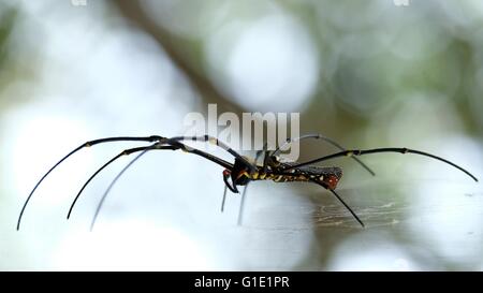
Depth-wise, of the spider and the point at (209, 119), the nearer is the spider.
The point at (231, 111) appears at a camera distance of 366mm.
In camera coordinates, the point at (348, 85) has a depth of 403mm.
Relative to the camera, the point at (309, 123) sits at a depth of 379mm.
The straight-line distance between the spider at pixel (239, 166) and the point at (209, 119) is 88mm.
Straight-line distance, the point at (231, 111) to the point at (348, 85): 67mm.
